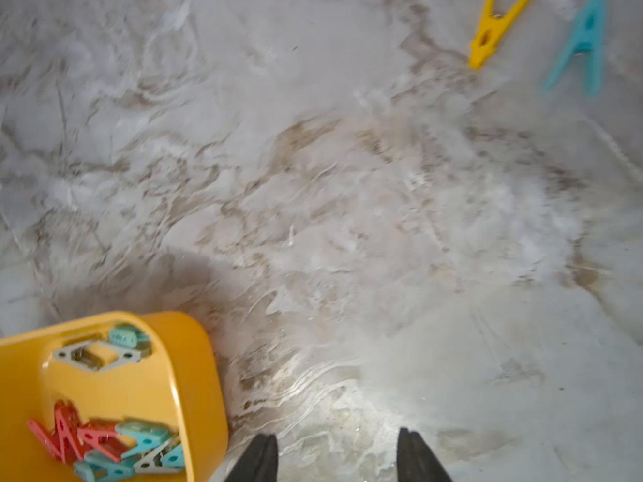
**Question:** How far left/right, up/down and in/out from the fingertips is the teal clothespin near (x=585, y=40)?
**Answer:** The move that takes the tool tip to the teal clothespin near (x=585, y=40), in its own frame, is 0.153 m to the right, 0.114 m up and 0.180 m forward.

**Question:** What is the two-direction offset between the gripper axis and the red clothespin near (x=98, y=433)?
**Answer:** The alignment correction needed for the red clothespin near (x=98, y=433) in the end effector's frame is 0.240 m to the left and 0.196 m down.

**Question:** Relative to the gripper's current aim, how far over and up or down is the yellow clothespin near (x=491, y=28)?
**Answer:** The gripper is lined up with the yellow clothespin near (x=491, y=28) once it moves 0.100 m to the right and 0.122 m up.

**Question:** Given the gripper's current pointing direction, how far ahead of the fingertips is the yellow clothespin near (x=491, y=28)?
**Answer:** The remaining forward travel before the fingers are even with the yellow clothespin near (x=491, y=28) is 0.198 m.

